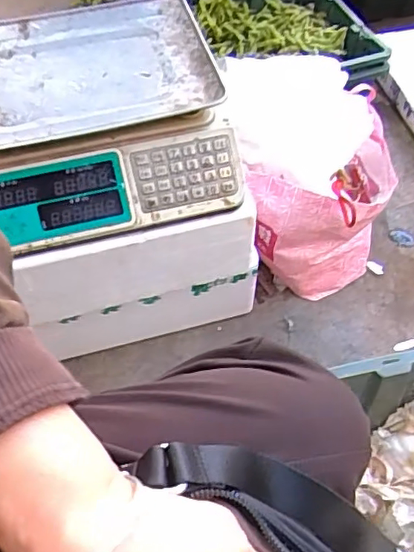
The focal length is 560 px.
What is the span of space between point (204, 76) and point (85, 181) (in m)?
0.199

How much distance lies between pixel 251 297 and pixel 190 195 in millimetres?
245

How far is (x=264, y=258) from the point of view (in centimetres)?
91.6

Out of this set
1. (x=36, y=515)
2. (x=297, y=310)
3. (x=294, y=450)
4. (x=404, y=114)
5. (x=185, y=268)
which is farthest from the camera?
(x=404, y=114)

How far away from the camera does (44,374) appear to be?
0.800 ft

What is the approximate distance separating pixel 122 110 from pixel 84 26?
0.581 feet

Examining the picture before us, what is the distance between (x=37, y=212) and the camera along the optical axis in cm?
64.7

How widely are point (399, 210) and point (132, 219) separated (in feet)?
2.003

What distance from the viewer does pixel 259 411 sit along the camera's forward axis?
13.88 inches

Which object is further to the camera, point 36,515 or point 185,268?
point 185,268

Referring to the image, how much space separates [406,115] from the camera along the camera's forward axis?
1197mm

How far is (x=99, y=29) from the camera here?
75.8 centimetres

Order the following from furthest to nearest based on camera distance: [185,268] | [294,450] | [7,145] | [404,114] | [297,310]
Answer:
[404,114], [297,310], [185,268], [7,145], [294,450]

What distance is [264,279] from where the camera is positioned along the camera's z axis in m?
0.970

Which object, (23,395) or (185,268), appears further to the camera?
(185,268)

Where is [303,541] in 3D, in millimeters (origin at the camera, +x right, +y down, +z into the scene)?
(49, 135, 283)

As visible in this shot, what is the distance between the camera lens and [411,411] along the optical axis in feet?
2.082

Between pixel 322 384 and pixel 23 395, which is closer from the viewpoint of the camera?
pixel 23 395

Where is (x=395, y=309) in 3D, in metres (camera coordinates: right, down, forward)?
(0.317, 0.056, 0.947)

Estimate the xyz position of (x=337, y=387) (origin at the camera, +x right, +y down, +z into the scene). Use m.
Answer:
(0.088, 0.076, 0.379)

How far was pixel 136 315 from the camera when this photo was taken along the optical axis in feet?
2.750

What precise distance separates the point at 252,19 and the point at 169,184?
0.759 m

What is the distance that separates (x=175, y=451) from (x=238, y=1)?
3.861 ft
